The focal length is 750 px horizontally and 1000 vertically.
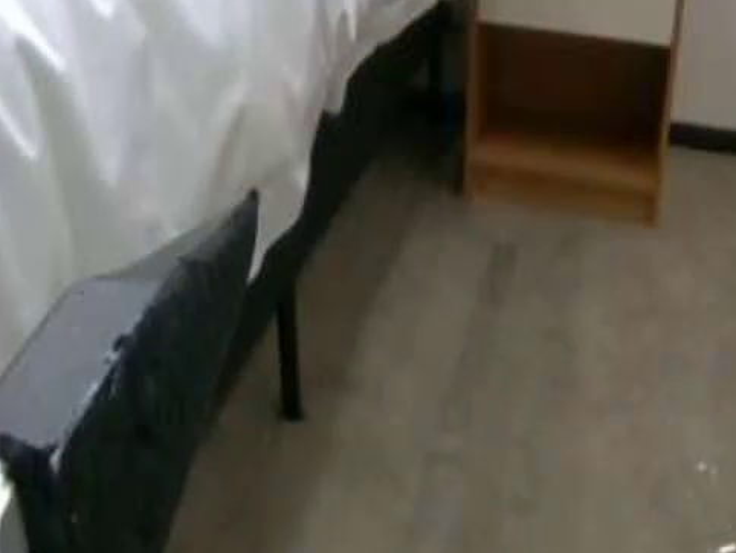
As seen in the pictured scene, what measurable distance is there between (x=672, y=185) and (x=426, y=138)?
1.845 feet

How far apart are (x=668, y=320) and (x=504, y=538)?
487 millimetres

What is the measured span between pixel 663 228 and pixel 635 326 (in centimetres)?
30.4

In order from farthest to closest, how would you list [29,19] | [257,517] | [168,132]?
[257,517] > [168,132] > [29,19]

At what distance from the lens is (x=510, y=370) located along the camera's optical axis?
1.084 metres

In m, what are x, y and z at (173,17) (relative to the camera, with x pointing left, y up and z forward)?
(0.118, 0.121, 0.481)

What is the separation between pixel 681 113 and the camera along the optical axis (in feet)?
5.548

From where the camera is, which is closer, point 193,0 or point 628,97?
point 193,0

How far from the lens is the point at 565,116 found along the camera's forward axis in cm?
162.4

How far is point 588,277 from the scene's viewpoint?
127.6 centimetres

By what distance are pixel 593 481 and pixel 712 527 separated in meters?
0.147

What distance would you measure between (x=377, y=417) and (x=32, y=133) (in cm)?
69.3

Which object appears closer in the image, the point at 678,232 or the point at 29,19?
the point at 29,19

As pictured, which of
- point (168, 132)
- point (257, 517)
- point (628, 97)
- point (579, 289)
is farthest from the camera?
point (628, 97)

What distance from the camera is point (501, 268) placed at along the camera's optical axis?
1297 millimetres

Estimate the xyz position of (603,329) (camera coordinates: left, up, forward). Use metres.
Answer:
(-0.376, -0.063, 1.157)

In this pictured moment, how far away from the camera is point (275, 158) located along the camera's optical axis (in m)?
0.605

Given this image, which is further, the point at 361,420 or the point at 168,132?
the point at 361,420

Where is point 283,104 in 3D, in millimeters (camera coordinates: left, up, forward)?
(65, 103, 605)

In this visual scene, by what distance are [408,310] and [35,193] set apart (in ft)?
2.817

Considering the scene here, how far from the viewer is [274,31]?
0.594 metres

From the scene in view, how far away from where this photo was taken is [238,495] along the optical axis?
92.6cm

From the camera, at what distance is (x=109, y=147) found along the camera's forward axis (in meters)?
0.429
